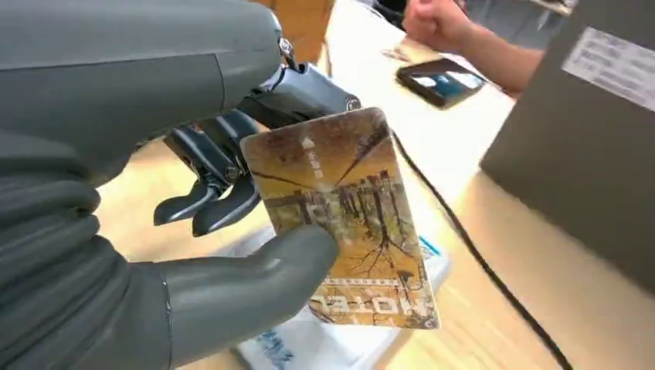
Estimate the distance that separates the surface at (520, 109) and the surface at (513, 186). 2.7 inches
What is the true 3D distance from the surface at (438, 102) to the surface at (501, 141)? 4.8 inches
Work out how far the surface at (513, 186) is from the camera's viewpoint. 11.6 inches
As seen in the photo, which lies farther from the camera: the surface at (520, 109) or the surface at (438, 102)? the surface at (438, 102)
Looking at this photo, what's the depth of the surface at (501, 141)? 11.3 inches
